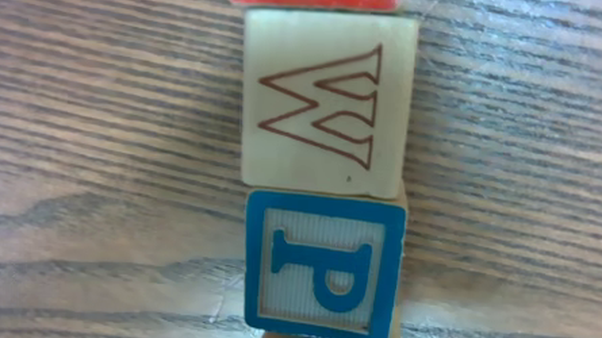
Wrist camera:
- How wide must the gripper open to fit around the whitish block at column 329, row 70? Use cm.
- 3cm
